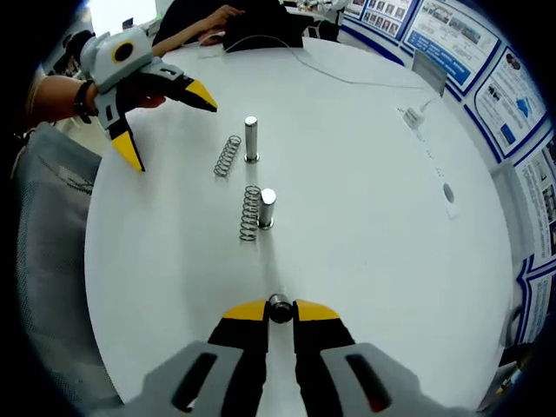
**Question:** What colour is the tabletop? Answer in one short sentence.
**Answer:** The tabletop is white.

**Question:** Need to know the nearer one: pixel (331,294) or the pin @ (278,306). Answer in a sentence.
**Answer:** The closer one is the pin @ (278,306).

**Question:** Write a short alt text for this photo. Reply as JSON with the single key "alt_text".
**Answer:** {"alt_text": "Wrist-camera view of a white table with metal pins and coil springs, a gripper in the foreground, and a hand-held gripper at the upper left."}

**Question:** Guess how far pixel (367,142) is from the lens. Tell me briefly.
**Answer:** 9.4 inches, roughly.

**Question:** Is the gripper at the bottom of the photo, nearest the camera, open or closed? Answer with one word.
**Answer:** Closed

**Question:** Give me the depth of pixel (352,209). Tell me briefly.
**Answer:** 7.7 inches, roughly.

